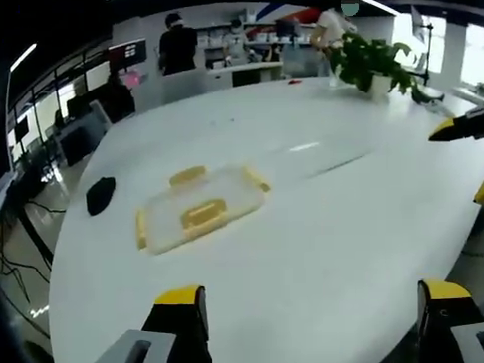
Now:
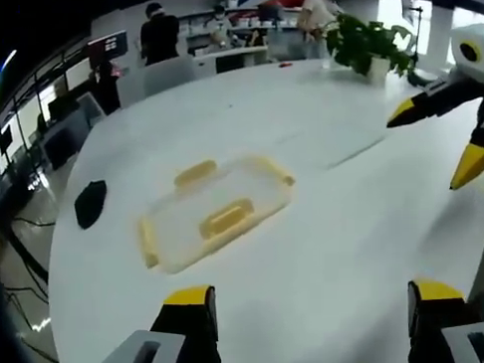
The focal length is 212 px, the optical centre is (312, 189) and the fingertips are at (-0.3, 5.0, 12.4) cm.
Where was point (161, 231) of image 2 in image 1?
[151, 220]
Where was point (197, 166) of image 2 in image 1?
[189, 170]
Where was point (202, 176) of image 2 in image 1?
[193, 179]
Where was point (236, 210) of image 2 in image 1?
[211, 207]
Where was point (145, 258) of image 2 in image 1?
[138, 241]
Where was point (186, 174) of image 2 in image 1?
[179, 176]
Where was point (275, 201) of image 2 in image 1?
[249, 203]
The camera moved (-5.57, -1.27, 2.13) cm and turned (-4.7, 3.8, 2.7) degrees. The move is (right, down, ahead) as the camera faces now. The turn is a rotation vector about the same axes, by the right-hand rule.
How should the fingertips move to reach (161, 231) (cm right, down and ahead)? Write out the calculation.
Match in image 1: (151, 220)
Lens distortion: too large to triangulate
Estimated depth ≈ 20.1 cm
Right of the camera ≈ -17.8 cm
Down from the camera ≈ 5.0 cm
From the fingertips = (right, down, depth) − fingertips = (-17.8, 5.0, 20.1) − (-0.3, 5.0, 12.4) = (-17.5, 0.0, 7.7) cm
Is that point where the fingertips would close? no
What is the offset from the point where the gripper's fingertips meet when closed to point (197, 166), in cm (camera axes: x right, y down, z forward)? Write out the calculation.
Match in image 1: (189, 170)
Lens distortion: too large to triangulate
Estimated depth ≈ 23.8 cm
Right of the camera ≈ -14.4 cm
Down from the camera ≈ -2.9 cm
From the fingertips = (right, down, depth) − fingertips = (-14.4, -2.9, 23.8) − (-0.3, 5.0, 12.4) = (-14.1, -7.9, 11.4) cm
Is that point where the fingertips would close? no
